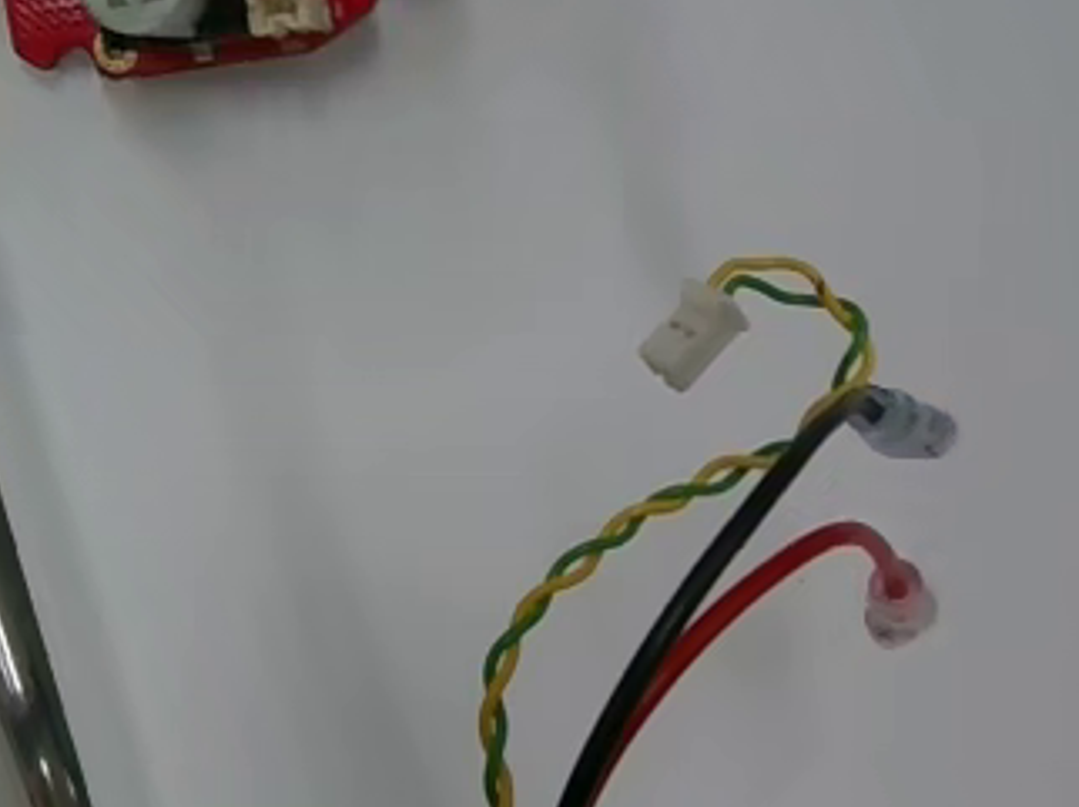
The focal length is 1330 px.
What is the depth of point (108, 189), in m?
0.18
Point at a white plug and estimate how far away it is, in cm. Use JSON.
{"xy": [702, 323], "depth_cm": 18.5}
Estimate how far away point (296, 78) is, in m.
0.18
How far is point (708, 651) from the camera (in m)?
0.19
